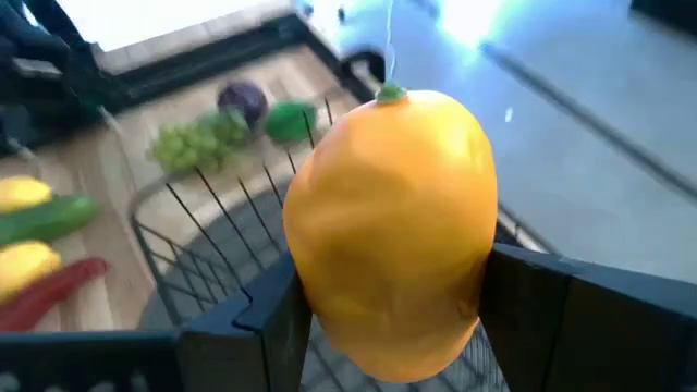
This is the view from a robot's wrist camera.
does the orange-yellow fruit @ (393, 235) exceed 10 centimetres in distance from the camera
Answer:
no
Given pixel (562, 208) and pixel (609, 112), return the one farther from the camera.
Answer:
pixel (609, 112)
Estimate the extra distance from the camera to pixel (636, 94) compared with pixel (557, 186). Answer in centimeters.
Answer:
roughly 28 centimetres
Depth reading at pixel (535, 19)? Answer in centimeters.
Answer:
roughly 202 centimetres
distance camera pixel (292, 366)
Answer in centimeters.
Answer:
roughly 8 centimetres
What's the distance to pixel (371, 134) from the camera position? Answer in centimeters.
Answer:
roughly 8 centimetres
